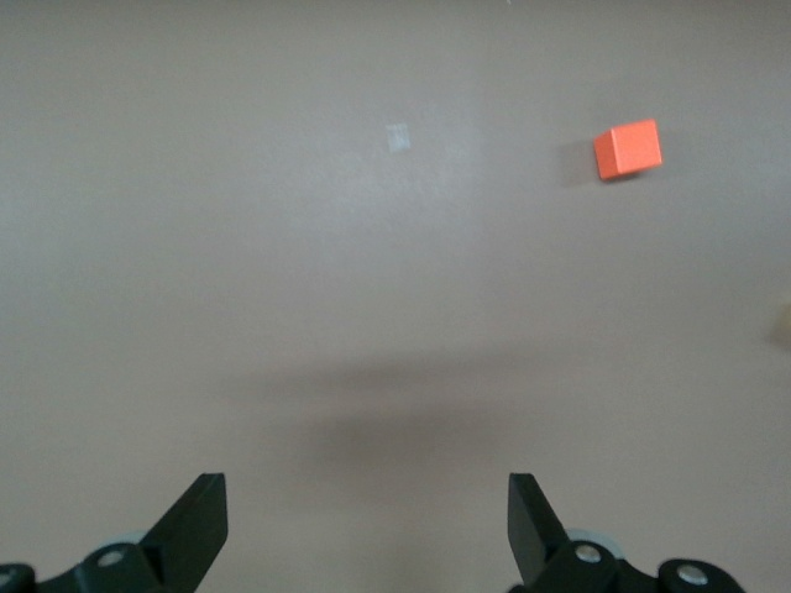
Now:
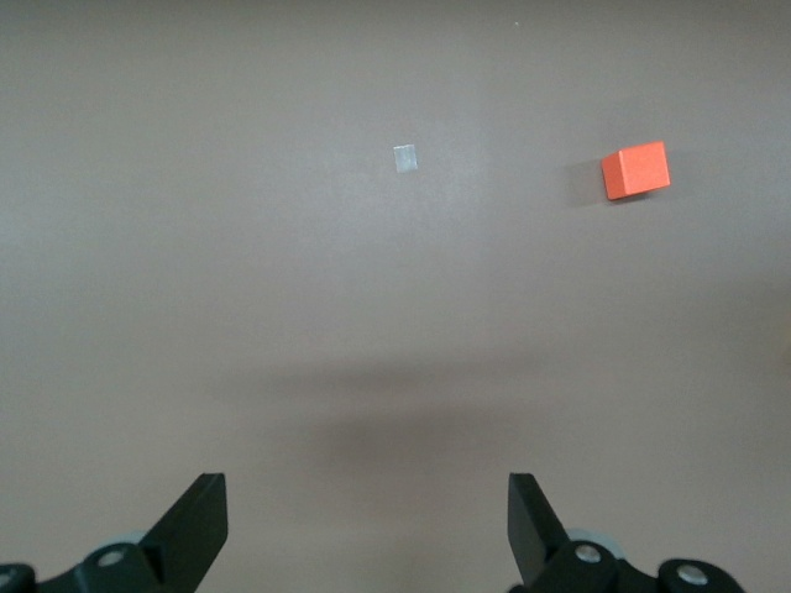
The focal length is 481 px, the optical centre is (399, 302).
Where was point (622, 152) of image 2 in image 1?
[614, 131]
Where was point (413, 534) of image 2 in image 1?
[408, 514]
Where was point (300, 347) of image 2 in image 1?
[294, 329]
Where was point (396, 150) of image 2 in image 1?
[388, 129]
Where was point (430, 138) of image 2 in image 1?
[423, 118]
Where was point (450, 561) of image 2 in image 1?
[445, 541]
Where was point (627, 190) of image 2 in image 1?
[619, 169]
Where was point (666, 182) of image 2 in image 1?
[658, 160]
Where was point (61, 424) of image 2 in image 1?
[52, 409]
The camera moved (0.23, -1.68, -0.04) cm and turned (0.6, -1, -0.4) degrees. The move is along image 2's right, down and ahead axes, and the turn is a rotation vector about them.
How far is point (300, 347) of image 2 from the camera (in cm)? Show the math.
Match in image 1: (294, 329)
Lens distortion: small
Without the rotation = (294, 329) rotated by (-0.6, 1, 0.4) degrees = (302, 333)
Disparity in y = 333 - 347 = -14 px
Pixels from centre = 333 - 302 = 31 px
Depth = (focal length * move down - pixels from centre * move ahead) / disparity = (481 * (-1.68) - 31 * (-0.04)) / (-14) = (-808.08 - (-1.24)) / (-14) = -806.84 / (-14) = 57.6 cm
